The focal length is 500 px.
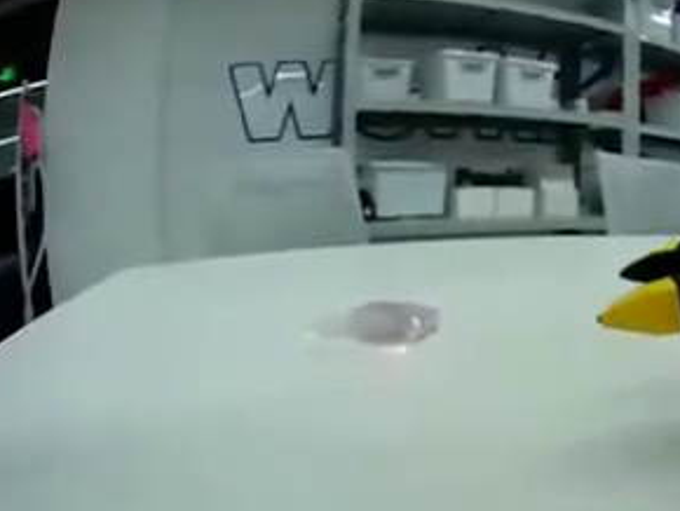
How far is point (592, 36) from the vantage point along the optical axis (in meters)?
2.48

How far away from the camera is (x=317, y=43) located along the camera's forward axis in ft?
9.22

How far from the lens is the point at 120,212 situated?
8.240 feet

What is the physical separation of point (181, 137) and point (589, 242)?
234.5cm

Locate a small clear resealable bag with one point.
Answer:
(381, 322)

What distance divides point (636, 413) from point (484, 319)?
24.3 cm

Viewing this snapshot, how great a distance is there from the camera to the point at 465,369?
36.4 cm

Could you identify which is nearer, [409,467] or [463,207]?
[409,467]

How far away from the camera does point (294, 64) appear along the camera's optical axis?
110.25 inches

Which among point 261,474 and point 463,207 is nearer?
point 261,474

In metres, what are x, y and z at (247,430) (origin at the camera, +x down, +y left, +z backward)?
(0.104, 0.062, -0.293)

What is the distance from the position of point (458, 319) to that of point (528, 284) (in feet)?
0.70

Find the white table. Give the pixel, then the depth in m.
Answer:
(524, 455), 0.230 m

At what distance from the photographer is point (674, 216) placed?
1.34m

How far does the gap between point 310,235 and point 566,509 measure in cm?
129.0

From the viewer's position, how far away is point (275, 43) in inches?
108.85

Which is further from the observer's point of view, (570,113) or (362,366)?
(570,113)

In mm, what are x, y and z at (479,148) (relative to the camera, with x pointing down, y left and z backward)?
(-688, -848, -3007)

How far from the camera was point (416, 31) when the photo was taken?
273.3 cm
